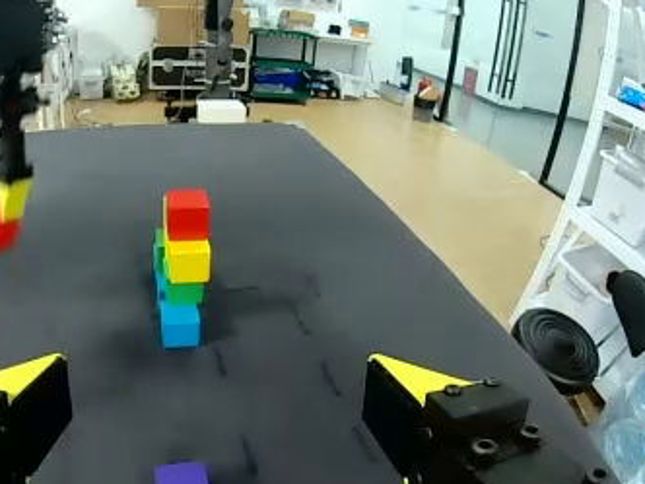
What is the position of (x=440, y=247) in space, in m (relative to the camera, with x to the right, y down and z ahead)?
(0.611, 0.034, 2.069)

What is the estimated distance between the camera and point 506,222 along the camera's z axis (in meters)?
2.473

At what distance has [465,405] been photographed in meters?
0.076

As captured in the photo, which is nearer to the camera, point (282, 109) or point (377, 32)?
point (282, 109)

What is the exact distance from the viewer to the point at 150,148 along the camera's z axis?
660 millimetres

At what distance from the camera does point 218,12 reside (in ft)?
7.217

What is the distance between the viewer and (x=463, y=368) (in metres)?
0.359

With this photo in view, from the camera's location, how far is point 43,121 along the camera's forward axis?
2.291m

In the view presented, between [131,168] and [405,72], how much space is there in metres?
4.799

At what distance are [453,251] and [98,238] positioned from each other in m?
1.900

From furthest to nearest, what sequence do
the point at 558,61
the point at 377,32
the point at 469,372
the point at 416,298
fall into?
the point at 377,32 → the point at 558,61 → the point at 416,298 → the point at 469,372

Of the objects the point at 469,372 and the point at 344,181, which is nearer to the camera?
the point at 469,372

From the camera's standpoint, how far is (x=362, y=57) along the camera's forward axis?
4559mm

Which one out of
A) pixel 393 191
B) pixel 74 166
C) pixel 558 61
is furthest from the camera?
pixel 558 61

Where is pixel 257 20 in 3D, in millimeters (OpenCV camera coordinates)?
(-612, -2388, 3941)

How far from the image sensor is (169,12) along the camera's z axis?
10.496 ft

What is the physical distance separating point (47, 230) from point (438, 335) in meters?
0.455

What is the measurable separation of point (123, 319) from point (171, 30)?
3765mm

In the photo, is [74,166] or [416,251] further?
[74,166]

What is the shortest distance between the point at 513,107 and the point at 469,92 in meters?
0.633

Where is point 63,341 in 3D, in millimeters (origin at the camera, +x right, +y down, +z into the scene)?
(-214, 89, 291)

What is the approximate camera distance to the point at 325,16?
4.206m

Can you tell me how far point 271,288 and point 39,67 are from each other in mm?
294
